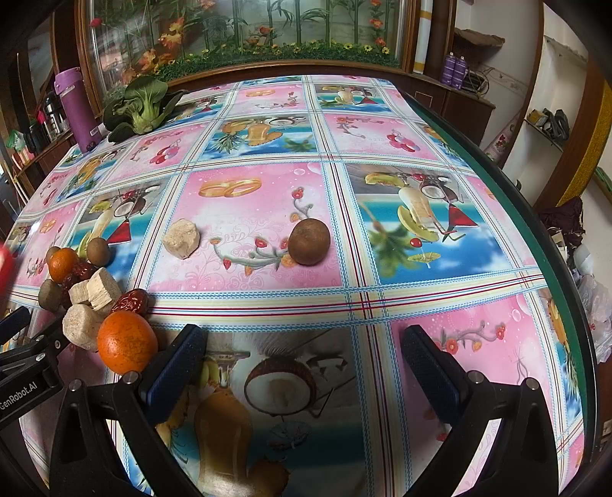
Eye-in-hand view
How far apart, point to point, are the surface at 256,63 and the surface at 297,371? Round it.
From the surface at 256,63 to the surface at 297,371 it is 126 centimeters.
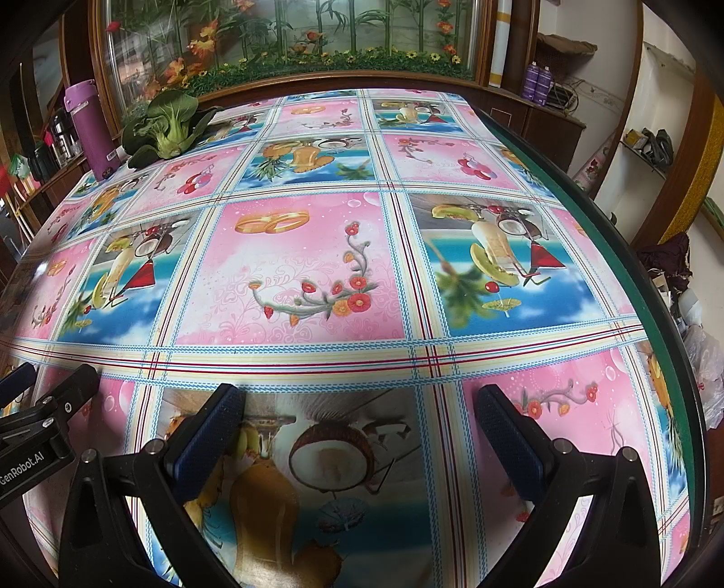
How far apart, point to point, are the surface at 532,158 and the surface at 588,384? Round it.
From the surface at 532,158 to the surface at 588,384 it is 31 centimeters.
